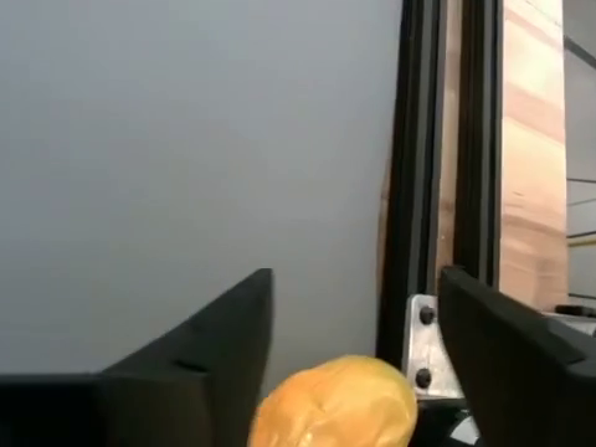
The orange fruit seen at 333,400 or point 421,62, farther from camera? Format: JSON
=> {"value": "point 421,62"}
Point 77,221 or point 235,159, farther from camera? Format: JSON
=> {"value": "point 235,159"}
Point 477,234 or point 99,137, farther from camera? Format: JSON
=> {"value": "point 477,234"}
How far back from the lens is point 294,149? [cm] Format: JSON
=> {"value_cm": 20}
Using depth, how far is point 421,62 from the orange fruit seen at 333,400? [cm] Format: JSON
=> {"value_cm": 19}
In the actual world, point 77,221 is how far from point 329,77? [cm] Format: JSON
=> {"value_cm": 14}
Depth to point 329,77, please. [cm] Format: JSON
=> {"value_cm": 21}
